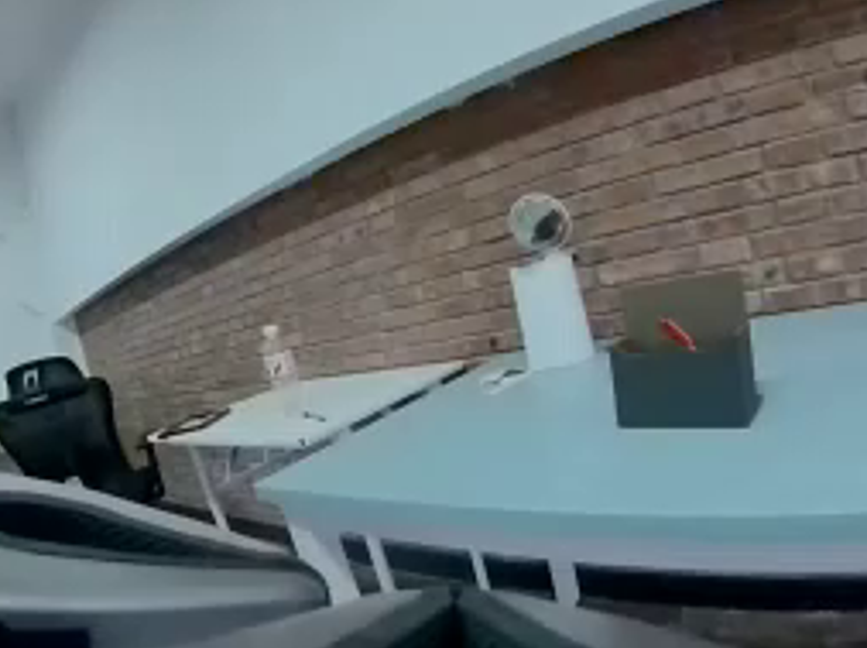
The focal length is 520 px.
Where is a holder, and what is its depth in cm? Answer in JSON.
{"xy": [687, 365], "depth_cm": 53.0}
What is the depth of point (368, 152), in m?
1.45
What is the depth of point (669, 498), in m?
0.41
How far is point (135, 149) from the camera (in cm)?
201.8
